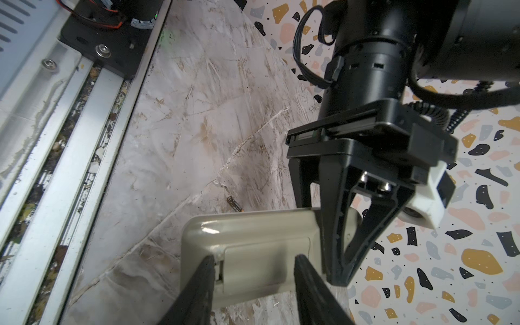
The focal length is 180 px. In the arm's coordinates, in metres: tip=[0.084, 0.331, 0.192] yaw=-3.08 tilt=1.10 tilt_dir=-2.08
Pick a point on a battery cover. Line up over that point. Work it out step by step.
Battery cover: at (267, 264)
Where the gripper would land: (241, 263)
Gap right in the picture ≈ 0.015 m
Gap up in the picture ≈ -0.001 m
Picture right, in the arm's axes = (cos(yaw), sin(yaw)) = (cos(-3.08), sin(-3.08)) = (-0.998, -0.062)
Picture up, in the arm's axes = (-sin(yaw), cos(yaw)) = (0.062, -0.998)
Move = gap right × picture right + gap up × picture up = 0.015 × (-0.998, -0.062) + (-0.001) × (0.062, -0.998) = (-0.015, 0.000) m
Target = tip + move = (0.084, 0.331) + (-0.015, 0.000) = (0.069, 0.331) m
Length of the move = √((-0.015)² + 0.000²) = 0.015 m
Already lined up (within 0.02 m)? 0.015 < 0.02, so yes
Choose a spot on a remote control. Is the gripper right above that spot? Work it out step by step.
Remote control: at (247, 229)
Where the gripper would land: (241, 263)
Gap right in the picture ≈ 0.001 m
Gap up in the picture ≈ 0.017 m
Picture right, in the arm's axes = (cos(yaw), sin(yaw)) = (cos(-3.08), sin(-3.08)) = (-0.998, -0.062)
Picture up, in the arm's axes = (-sin(yaw), cos(yaw)) = (0.062, -0.998)
Move = gap right × picture right + gap up × picture up = 0.001 × (-0.998, -0.062) + 0.017 × (0.062, -0.998) = (0.000, -0.017) m
Target = tip + move = (0.084, 0.331) + (0.000, -0.017) = (0.084, 0.314) m
Length of the move = √(0.000² + (-0.017)²) = 0.017 m
Lined up (within 0.02 m)? 0.017 < 0.02, so yes
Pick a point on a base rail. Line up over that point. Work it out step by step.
Base rail: at (84, 146)
Where the gripper would land: (241, 263)
Gap right in the picture ≈ -0.073 m
Gap up in the picture ≈ 0.097 m
Picture right, in the arm's axes = (cos(yaw), sin(yaw)) = (cos(-3.08), sin(-3.08)) = (-0.998, -0.062)
Picture up, in the arm's axes = (-sin(yaw), cos(yaw)) = (0.062, -0.998)
Move = gap right × picture right + gap up × picture up = -0.073 × (-0.998, -0.062) + 0.097 × (0.062, -0.998) = (0.079, -0.092) m
Target = tip + move = (0.084, 0.331) + (0.079, -0.092) = (0.163, 0.239) m
Length of the move = √(0.079² + (-0.092)²) = 0.121 m
Already lined up (within 0.02 m)? 0.121 ≥ 0.02, so no
